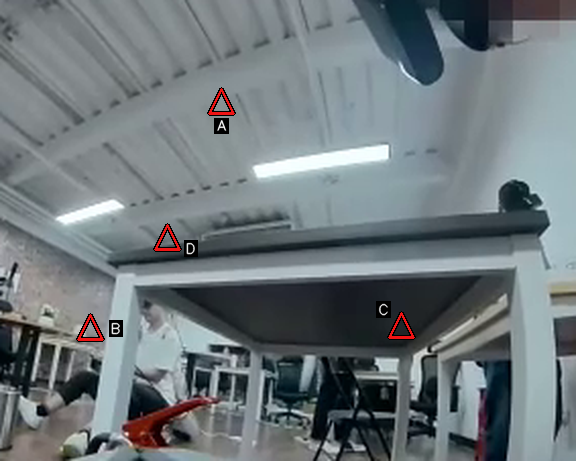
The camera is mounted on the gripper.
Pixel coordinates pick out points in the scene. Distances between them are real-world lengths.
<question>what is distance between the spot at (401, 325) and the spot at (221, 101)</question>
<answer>2.65 m</answer>
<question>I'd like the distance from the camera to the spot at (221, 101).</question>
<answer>2.97 m</answer>
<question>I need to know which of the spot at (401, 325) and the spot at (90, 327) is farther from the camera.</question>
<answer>the spot at (90, 327)</answer>
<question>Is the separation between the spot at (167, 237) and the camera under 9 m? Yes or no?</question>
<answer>yes</answer>
